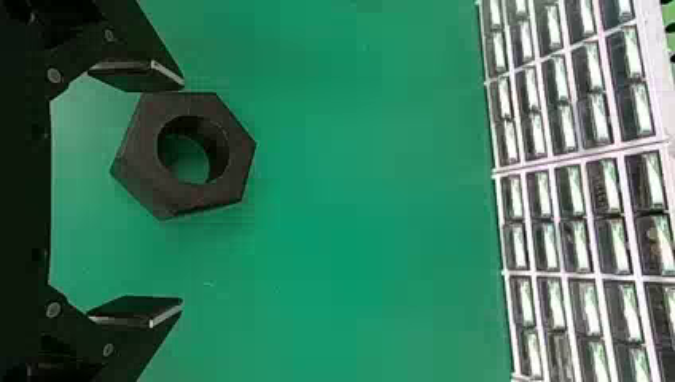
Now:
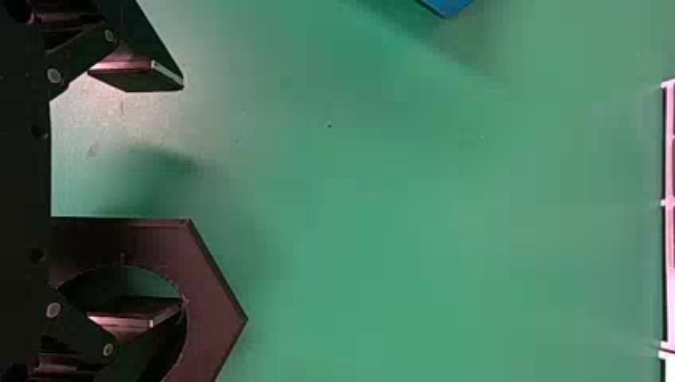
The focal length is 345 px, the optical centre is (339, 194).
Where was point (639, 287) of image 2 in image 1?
[476, 137]
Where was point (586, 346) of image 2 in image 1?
[448, 173]
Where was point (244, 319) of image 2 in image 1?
[255, 142]
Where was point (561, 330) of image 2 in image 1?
[432, 165]
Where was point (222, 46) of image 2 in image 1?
out of view
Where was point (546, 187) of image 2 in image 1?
[409, 76]
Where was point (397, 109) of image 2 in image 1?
[305, 29]
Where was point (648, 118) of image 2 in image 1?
[469, 27]
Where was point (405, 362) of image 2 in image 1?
[342, 186]
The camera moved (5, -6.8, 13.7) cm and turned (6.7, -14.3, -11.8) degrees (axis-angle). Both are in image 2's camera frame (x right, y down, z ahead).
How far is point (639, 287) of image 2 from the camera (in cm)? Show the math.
In image 1: (476, 137)
Lens distortion: small
Corrected for the turn = (476, 137) rotated by (-6.7, 14.3, 11.8) degrees = (593, 215)
Shift in y = 215 - 287 = -72 px
Pixels from centre = 215 - 194 = 21 px
Depth = (focal length * move down - pixels from centre * move ahead) / shift = (345 * (-6.8) - 21 * 13.7) / (-72) = (-2346 - 287.7) / (-72) = -2633.7 / (-72) = 36.6 cm
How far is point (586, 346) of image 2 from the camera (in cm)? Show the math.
In image 1: (448, 173)
Lens distortion: small
Corrected for the turn = (448, 173) rotated by (-6.7, 14.3, 11.8) degrees = (551, 249)
Shift in y = 249 - 346 = -97 px
Pixels from centre = 249 - 194 = 55 px
Depth = (focal length * move down - pixels from centre * move ahead) / shift = (345 * (-6.8) - 55 * 13.7) / (-97) = (-2346 - 753.5) / (-97) = -3099.5 / (-97) = 32.0 cm
